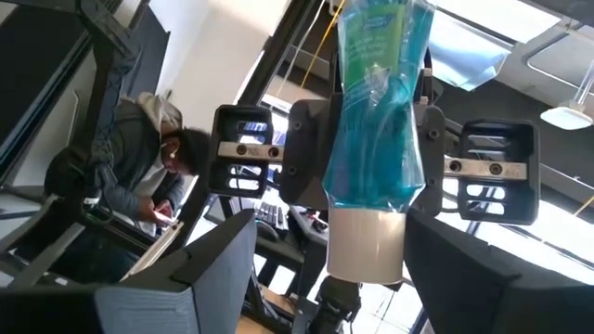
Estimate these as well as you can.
<question>What's the z-distance of the spot at (476,263) from the camera?</question>
<answer>6.5 cm</answer>
<question>Looking at this photo, would you say the spot at (578,239) is nearer to the camera than the spot at (547,64)?</question>
<answer>No</answer>
<question>How far apart, point to point, are the spot at (130,111) and the spot at (99,273)?</question>
<answer>58.8 cm</answer>
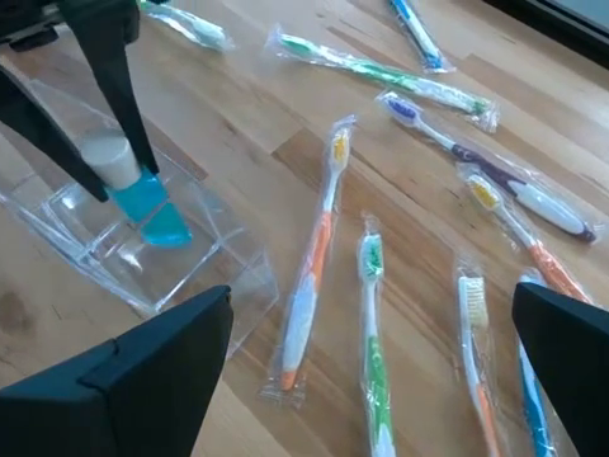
<question>What's the z-distance of the spot at (503,315) from the camera?</question>
<answer>25.2 cm</answer>
<question>Looking at this photo, would you say the spot at (345,189) is nearer to the camera than the spot at (47,135)?</question>
<answer>No</answer>
<question>How far apart, point to point, are the spot at (471,358) and the spot at (61,258)?</question>
<answer>27.5 cm</answer>
